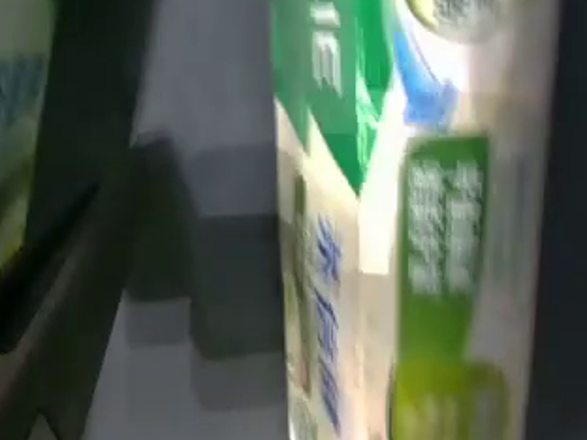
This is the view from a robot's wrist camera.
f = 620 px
Prompt: What's the camera's distance to point <157, 151>, in centimeters? Number only.
Response: 14.8

Prompt: What's the camera's distance to point <76, 288>, in centimeters? Number only.
Response: 9.4

Prompt: What's the camera's distance to point <392, 106>, in centimeters? Number only.
Response: 9.0

Prompt: What's the camera's distance to point <49, 333>, in centimeters? Number only.
Response: 8.6

Prompt: What's the camera's distance to point <253, 166>, in centimeters? Number only.
Response: 15.1

Prompt: What's the camera's distance to point <164, 324>, in centimeters? Number only.
Response: 15.7

